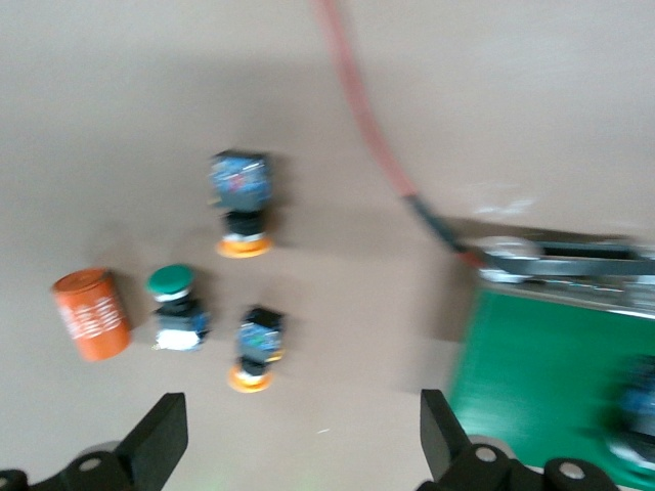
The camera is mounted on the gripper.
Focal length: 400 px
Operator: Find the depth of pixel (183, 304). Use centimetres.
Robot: About 35.4 centimetres from the camera.
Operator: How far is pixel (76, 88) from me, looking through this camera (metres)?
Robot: Estimated at 0.304 metres.
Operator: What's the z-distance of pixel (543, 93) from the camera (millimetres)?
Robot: Somewhere near 250 millimetres.
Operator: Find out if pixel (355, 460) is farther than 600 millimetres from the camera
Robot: no
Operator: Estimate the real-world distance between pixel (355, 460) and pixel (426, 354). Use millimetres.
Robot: Roughly 179 millimetres.
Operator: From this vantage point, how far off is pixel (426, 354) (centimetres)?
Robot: Looks like 36.2 centimetres.
